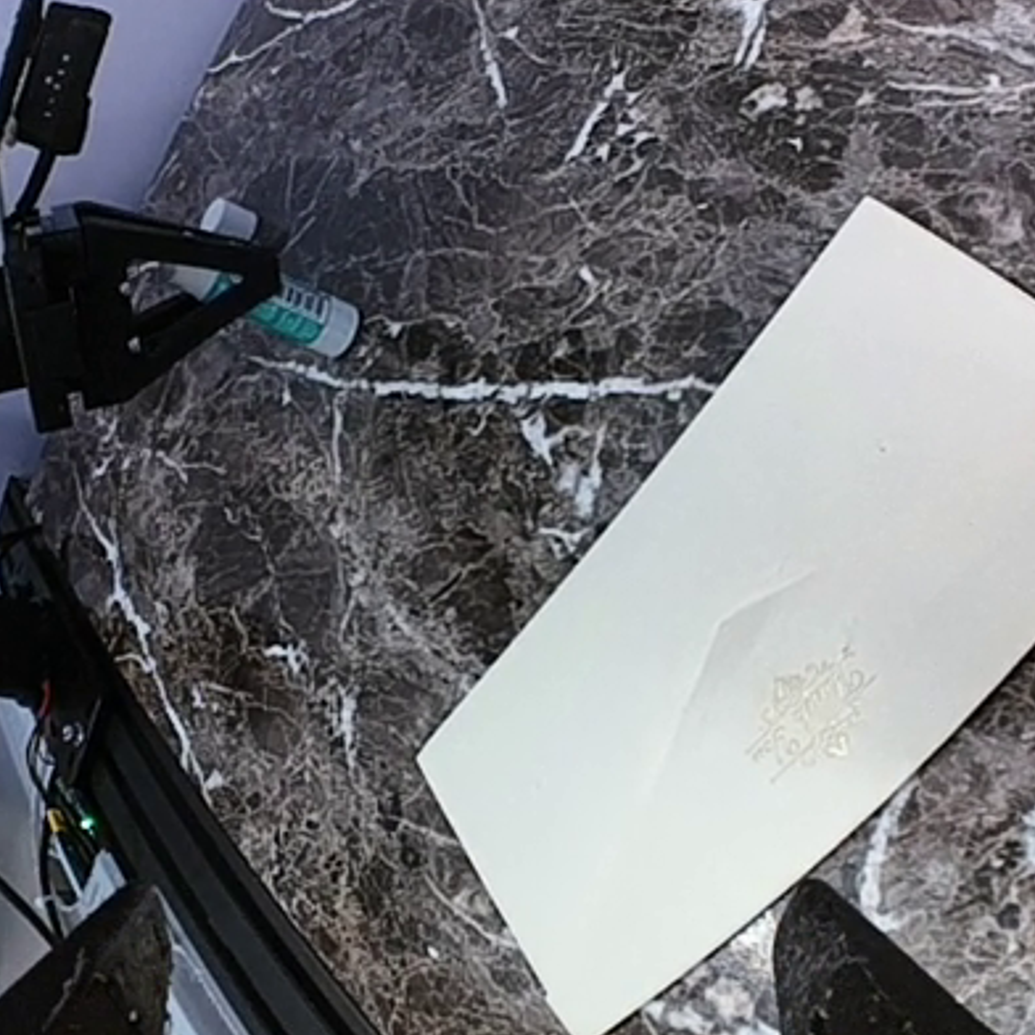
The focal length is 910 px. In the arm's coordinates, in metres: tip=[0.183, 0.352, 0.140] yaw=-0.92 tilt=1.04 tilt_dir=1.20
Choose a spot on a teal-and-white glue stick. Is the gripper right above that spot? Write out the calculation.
Teal-and-white glue stick: pixel (302, 315)
Where the gripper would land: (853, 852)
Error right in the image ≈ -0.190 m
Error up in the image ≈ 0.209 m
Image right, in the arm's axes = (cos(yaw), sin(yaw)) = (cos(-0.92), sin(-0.92)) = (0.606, -0.796)
Image up, in the arm's axes = (-sin(yaw), cos(yaw)) = (0.796, 0.606)
Move = error right × image right + error up × image up = -0.190 × (0.606, -0.796) + 0.209 × (0.796, 0.606) = (0.051, 0.278) m
New position = tip + move = (0.183, 0.352) + (0.051, 0.278) = (0.234, 0.630) m
Length of the move = √(0.051² + 0.278²) = 0.283 m
Lined up (within 0.02 m)? 0.283 ≥ 0.02, so no
